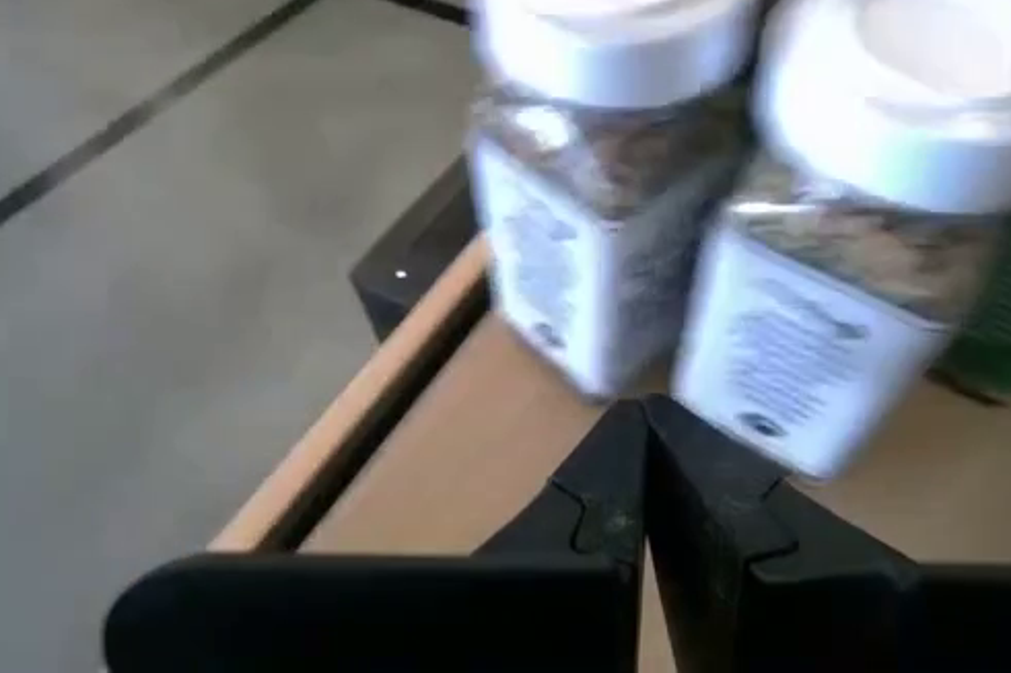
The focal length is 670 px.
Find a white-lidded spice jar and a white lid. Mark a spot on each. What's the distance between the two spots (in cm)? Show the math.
White-lidded spice jar: at (946, 79), depth ≈ 8.8 cm
White lid: at (616, 11), depth ≈ 10.0 cm
Offset in the image plane ≈ 4.5 cm
Depth offset = 10.0 − 8.8 = 1.2 cm
Straight-line distance = √(offset in the image plane² + depth offset²) = √(4.5² + 1.2²) = 4.7 cm
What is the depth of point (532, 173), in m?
0.124
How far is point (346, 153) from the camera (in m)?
1.478
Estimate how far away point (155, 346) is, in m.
1.193
